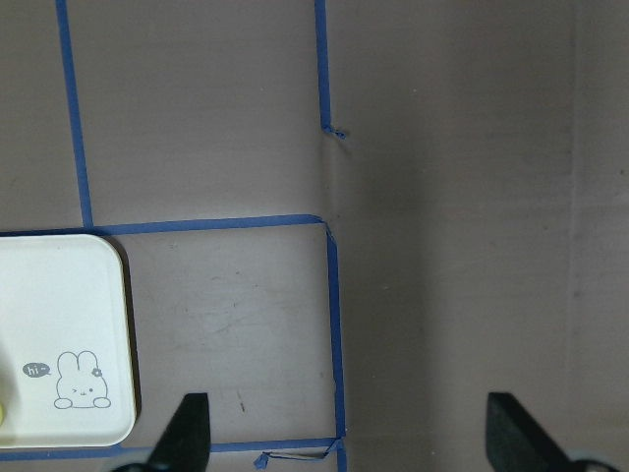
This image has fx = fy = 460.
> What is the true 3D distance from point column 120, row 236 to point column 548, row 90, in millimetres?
My estimate is 440 millimetres.
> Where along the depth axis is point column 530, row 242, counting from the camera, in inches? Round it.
Estimated at 18 inches.
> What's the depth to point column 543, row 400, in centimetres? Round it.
That's 48 centimetres.
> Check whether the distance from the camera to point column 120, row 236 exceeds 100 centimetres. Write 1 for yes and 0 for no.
0
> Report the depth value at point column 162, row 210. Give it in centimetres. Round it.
Roughly 45 centimetres from the viewpoint.
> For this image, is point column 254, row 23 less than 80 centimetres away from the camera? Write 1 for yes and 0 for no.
1
